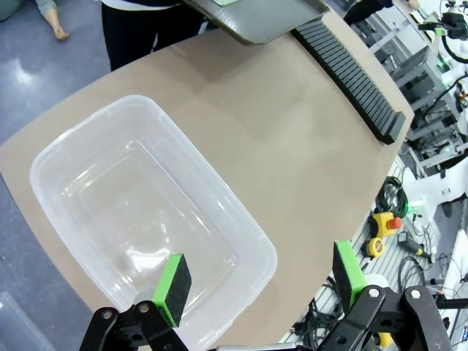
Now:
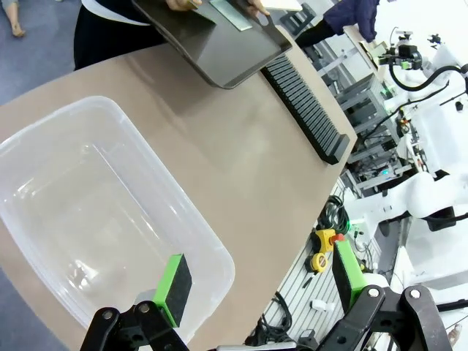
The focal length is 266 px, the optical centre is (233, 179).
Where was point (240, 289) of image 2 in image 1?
[289, 277]
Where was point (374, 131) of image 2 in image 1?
[433, 107]
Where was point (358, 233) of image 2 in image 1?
[417, 216]
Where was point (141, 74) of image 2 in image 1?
[181, 66]
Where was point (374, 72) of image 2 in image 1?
[429, 44]
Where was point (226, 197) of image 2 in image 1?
[275, 184]
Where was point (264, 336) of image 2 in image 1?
[314, 322]
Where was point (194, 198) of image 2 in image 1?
[242, 186]
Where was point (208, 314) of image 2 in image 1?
[247, 304]
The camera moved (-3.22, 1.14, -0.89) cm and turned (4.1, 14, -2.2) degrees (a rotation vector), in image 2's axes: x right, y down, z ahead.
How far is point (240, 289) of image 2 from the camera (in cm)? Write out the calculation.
In image 1: (289, 277)
Lens distortion: too large to triangulate
Estimated depth ≈ 48.4 cm
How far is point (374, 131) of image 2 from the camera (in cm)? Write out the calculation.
In image 1: (433, 107)
Lens distortion: too large to triangulate
Estimated depth ≈ 247.0 cm
